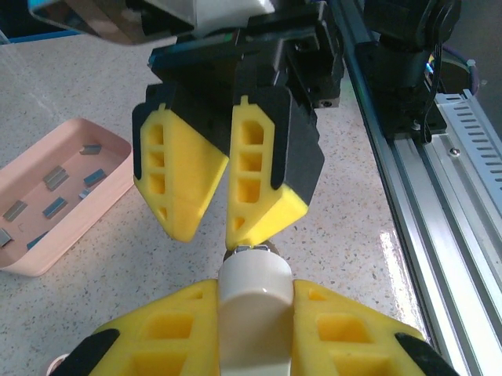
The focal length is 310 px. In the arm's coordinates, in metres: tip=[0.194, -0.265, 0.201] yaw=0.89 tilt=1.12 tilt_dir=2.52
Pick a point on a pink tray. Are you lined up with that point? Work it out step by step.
Pink tray: pixel (21, 179)
Where the gripper would land if lowered straight down: (255, 299)
Error right in the image ≈ -0.314 m
Error up in the image ≈ 0.201 m
Image right, in the arm's axes = (cos(yaw), sin(yaw)) = (cos(0.89), sin(0.89)) = (0.629, 0.777)
Image up, in the arm's axes = (-sin(yaw), cos(yaw)) = (-0.777, 0.629)
Move = error right * image right + error up * image up = -0.314 * (0.629, 0.777) + 0.201 * (-0.777, 0.629) = (-0.354, -0.118) m
Goal = tip + move = (0.194, -0.265) + (-0.354, -0.118) = (-0.160, -0.383) m
Length of the move = sqrt((-0.354)^2 + (-0.118)^2) = 0.373 m
Lined up (within 0.02 m)? 0.373 >= 0.02, so no
